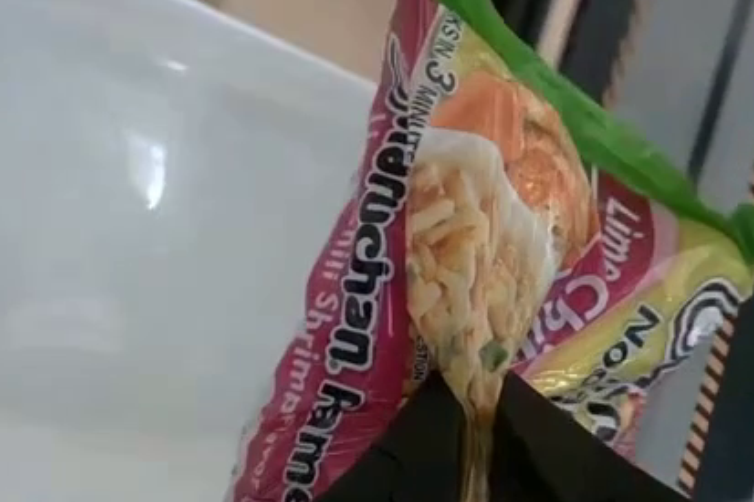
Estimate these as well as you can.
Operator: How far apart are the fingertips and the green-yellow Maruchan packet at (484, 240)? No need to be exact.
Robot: 3 cm
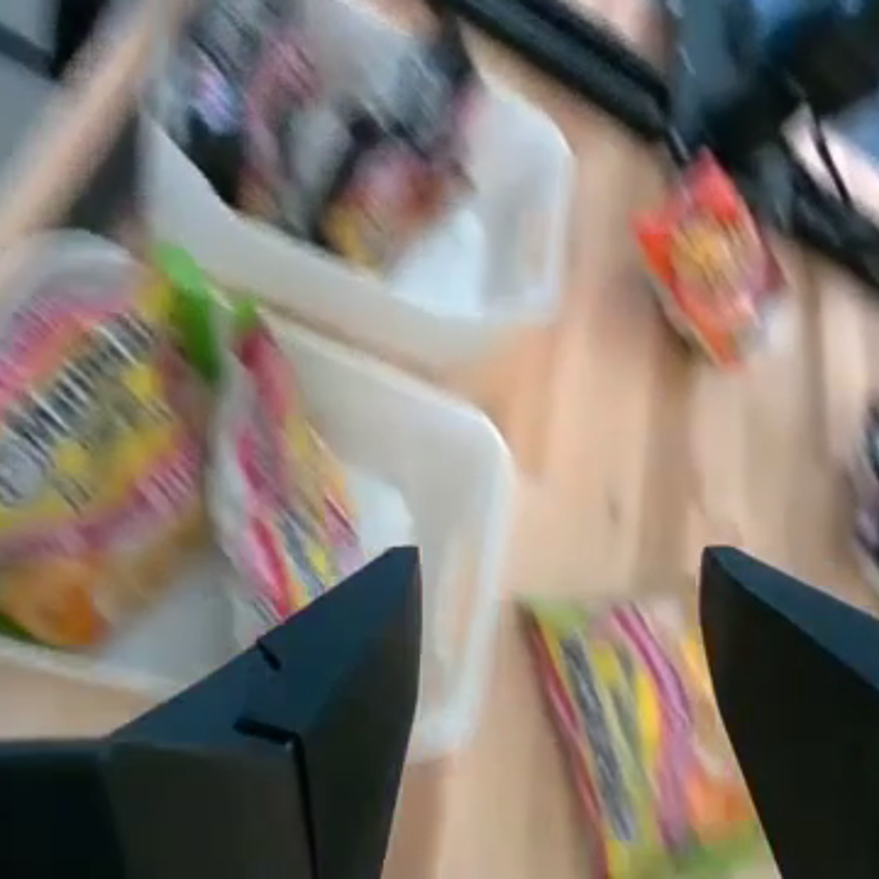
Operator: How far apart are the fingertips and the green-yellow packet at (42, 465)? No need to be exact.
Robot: 19 cm
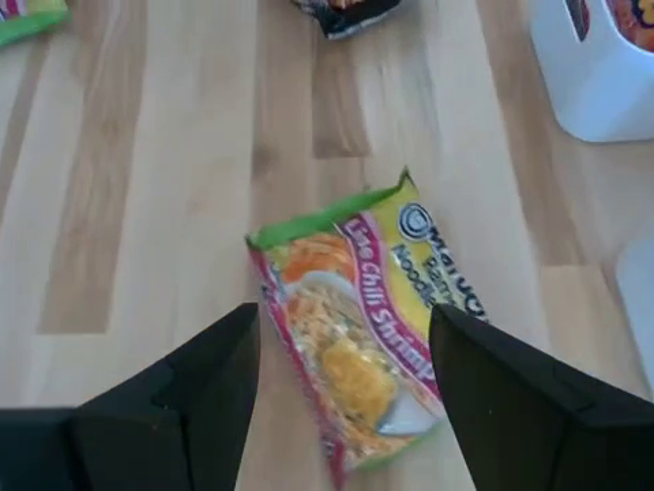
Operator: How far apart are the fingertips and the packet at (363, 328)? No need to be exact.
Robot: 11 cm
